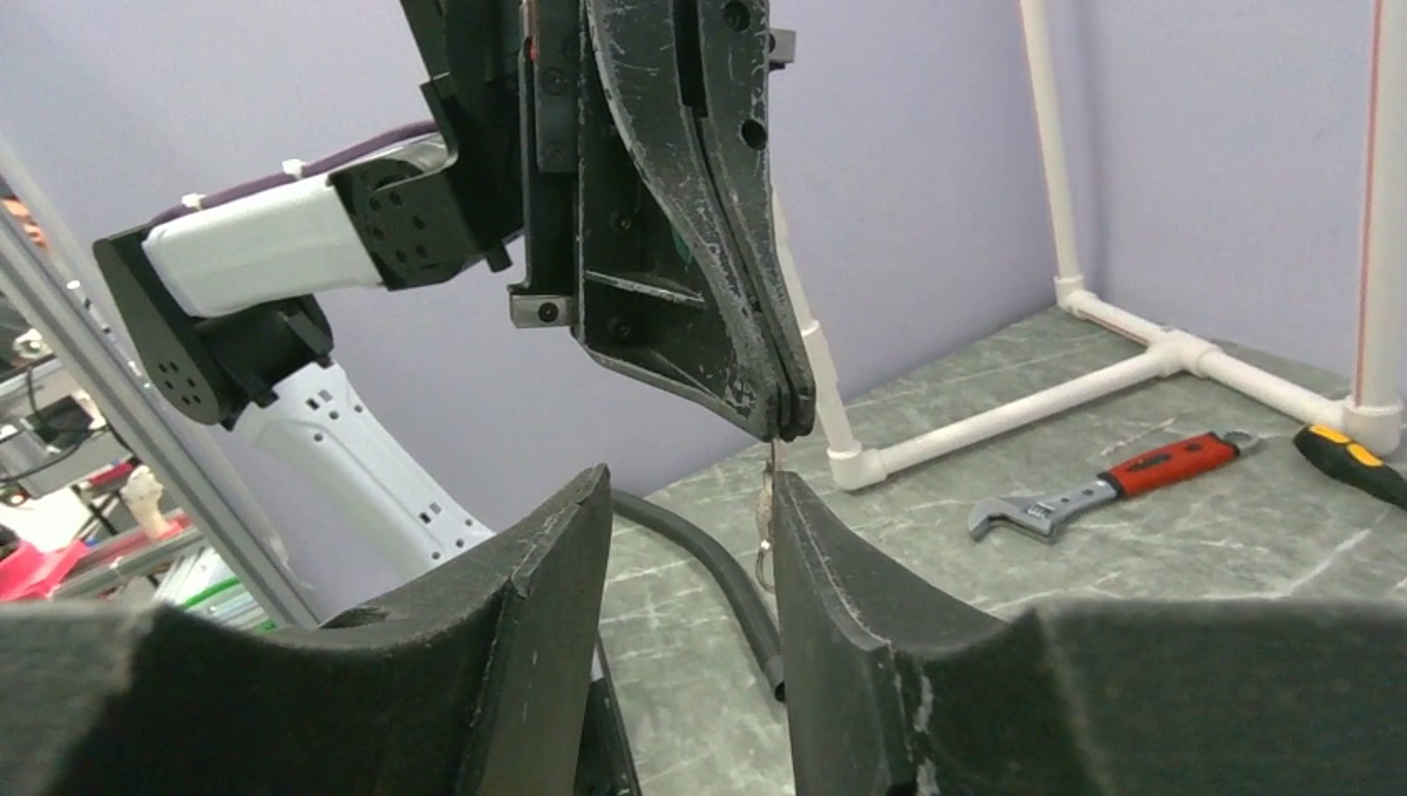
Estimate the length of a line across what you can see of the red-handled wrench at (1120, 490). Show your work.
Physical size ≈ 24.0 cm
Endpoints: (972, 535), (1249, 452)
Size in the image = √((1249 − 972)² + (535 − 452)²) = 289 px
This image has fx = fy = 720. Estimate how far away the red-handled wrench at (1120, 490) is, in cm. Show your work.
Distance from the camera = focal length × physical size ÷ size in the image = 720 × 24.0 ÷ 289 = 59.8 cm
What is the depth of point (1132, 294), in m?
0.859
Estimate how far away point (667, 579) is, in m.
0.697
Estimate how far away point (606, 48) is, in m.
0.175
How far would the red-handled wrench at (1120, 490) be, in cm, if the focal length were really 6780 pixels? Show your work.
Distance from the camera = focal length × physical size ÷ size in the image = 6780 × 24.0 ÷ 289 = 563.0 cm
